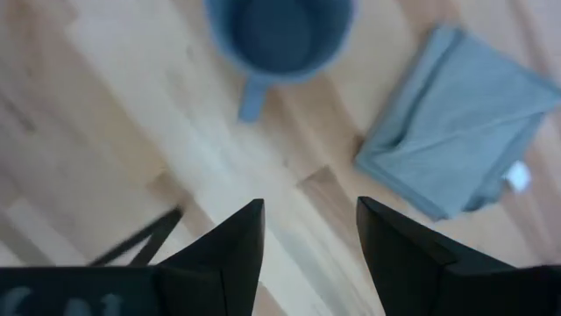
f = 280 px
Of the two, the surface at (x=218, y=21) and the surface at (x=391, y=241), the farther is the surface at (x=218, y=21).
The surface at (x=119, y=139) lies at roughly 26.9 centimeters from the camera.
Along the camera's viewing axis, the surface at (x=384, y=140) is 26.6 centimeters out.
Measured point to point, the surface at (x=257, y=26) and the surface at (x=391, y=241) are 23.1 centimeters apart.
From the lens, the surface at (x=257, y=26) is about 25.3 centimeters away.
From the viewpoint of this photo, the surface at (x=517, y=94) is 26.3 centimeters away.
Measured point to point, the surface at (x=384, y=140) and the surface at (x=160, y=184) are 22.1 centimeters apart.
